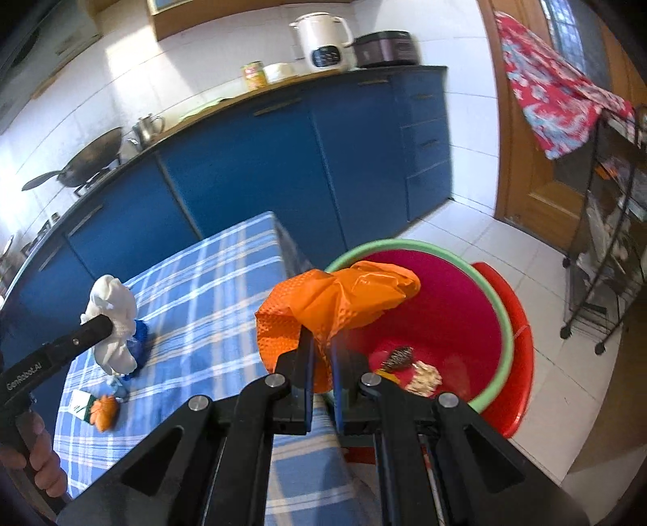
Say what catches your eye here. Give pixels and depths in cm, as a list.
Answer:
- red bin (453, 307): 33.0 cm
- desk (193, 307): 32.8 cm
- crumpled orange glove (336, 304): 10.9 cm

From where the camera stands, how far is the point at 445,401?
62mm

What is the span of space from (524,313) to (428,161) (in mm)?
1024

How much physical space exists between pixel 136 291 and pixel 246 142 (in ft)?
1.615

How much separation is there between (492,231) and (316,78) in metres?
1.046

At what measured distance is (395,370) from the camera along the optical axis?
0.430m

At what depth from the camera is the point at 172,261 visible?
1.514ft

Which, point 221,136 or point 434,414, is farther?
point 221,136

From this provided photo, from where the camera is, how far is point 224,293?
0.331 metres

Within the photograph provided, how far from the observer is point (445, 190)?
1220 millimetres

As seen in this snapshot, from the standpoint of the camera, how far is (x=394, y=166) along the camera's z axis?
953 mm

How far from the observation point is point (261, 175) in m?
0.697

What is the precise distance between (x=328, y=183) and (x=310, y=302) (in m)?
0.790

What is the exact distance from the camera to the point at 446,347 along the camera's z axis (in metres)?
0.369

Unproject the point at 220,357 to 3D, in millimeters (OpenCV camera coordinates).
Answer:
(-113, 101, 250)

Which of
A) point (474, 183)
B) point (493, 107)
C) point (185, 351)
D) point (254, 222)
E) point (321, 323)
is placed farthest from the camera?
point (474, 183)

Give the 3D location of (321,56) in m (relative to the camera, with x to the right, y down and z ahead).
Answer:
(-0.002, -0.793, 0.682)

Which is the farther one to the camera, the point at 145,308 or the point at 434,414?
the point at 145,308
